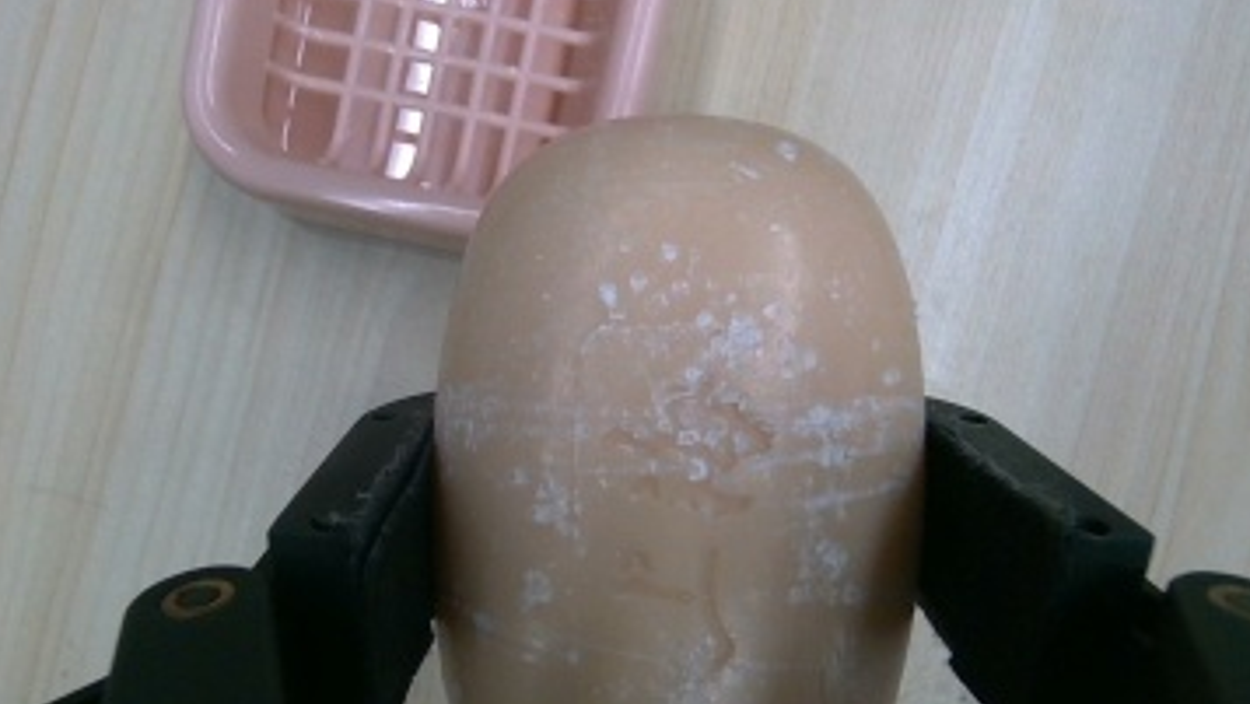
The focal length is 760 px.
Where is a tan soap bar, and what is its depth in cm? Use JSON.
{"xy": [677, 453], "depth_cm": 7.3}
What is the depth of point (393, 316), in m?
0.172
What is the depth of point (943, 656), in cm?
17.3
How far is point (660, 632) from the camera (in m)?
0.074
